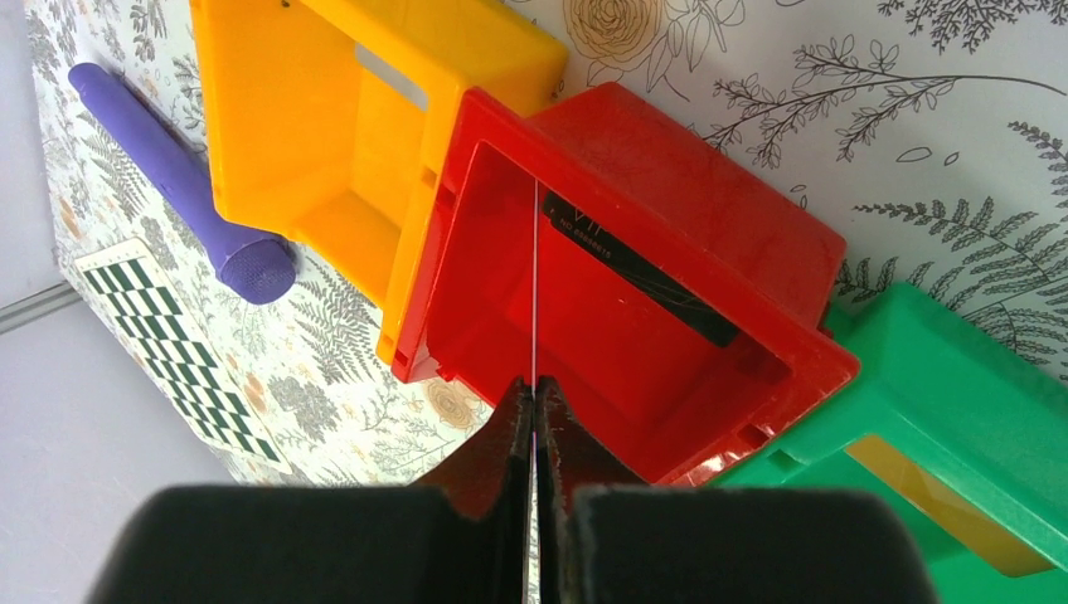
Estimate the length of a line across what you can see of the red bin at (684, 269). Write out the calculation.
Physical size: about 12.3 cm
Edge pixels: (436, 202), (855, 373)
Apparent size = sqrt((855 - 436)^2 + (373 - 202)^2) = 453 px
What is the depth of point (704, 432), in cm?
17.5
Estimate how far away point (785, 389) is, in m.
0.134
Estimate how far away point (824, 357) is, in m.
0.126
